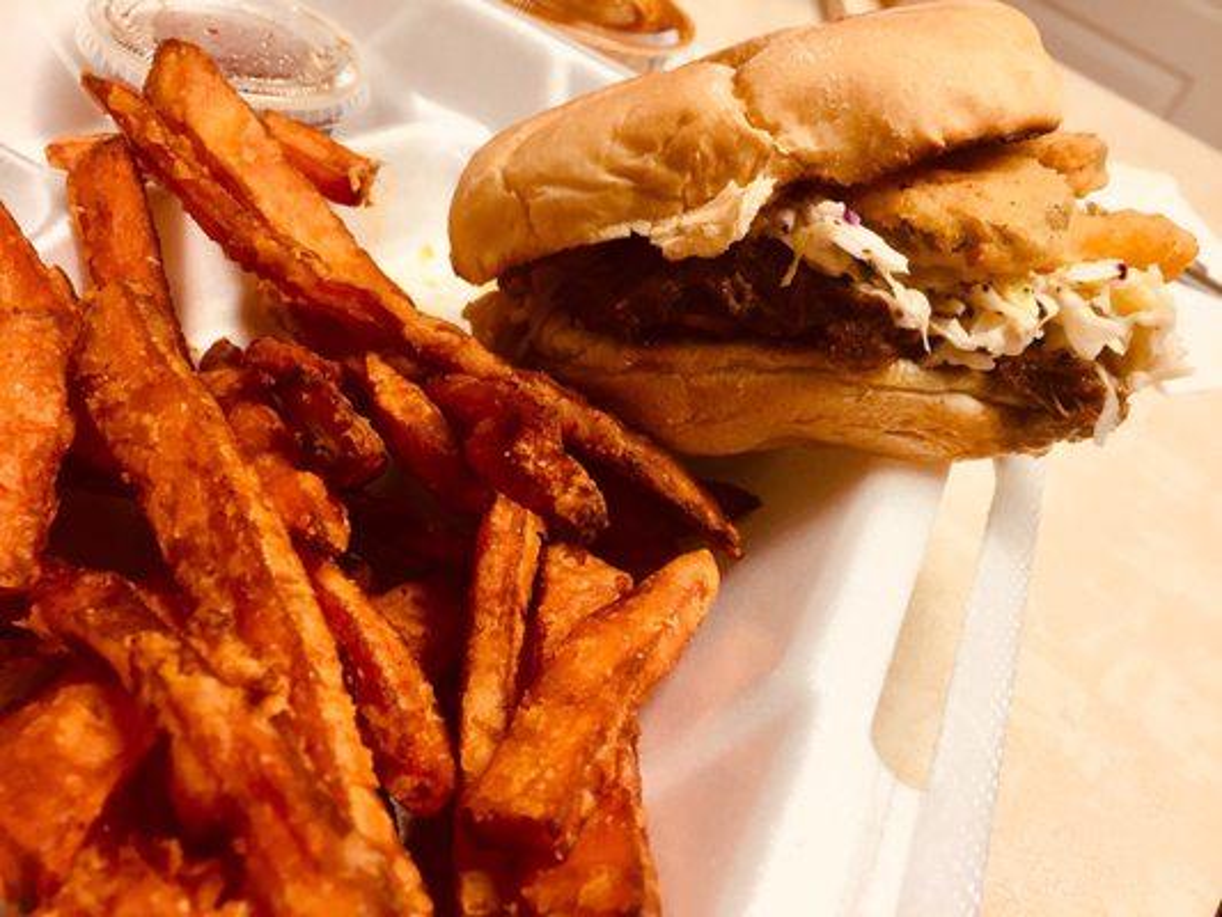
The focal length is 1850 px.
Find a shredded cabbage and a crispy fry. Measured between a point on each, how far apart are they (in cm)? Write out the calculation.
Shredded cabbage: pixel (1000, 310), depth: about 29.8 cm
Crispy fry: pixel (338, 257), depth: about 28.8 cm
Gap in the image plane: about 10.6 cm
Depth gap = 29.8 - 28.8 = 1.0 cm
Straight-line distance = sqrt(gap in the image plane^2 + depth gap^2) = sqrt(10.6^2 + 1.0^2) = 10.6 cm
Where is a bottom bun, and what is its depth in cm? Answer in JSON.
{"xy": [771, 395], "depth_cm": 30.4}
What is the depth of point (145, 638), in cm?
21.3
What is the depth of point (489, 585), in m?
0.249
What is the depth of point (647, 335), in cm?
31.3
